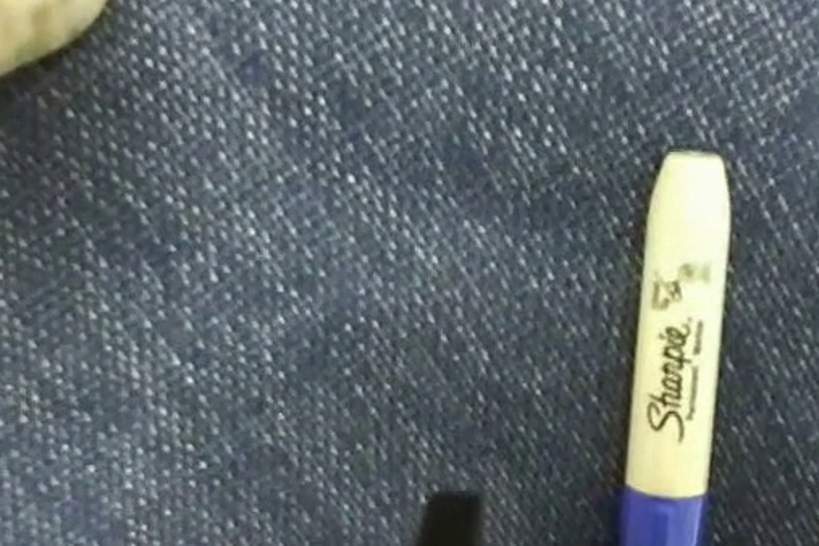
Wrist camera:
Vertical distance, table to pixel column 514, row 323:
0.0 inches
